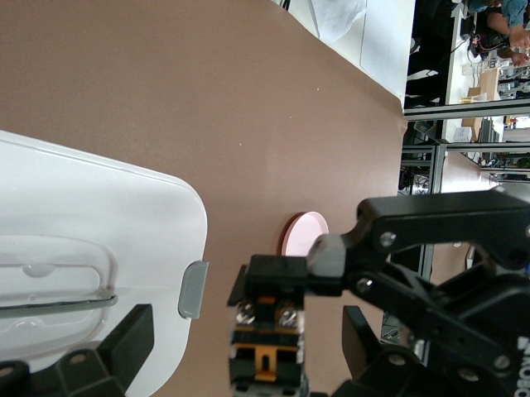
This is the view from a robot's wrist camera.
In order to align with the orange switch at (267, 341), should the arm translate left or right?
right

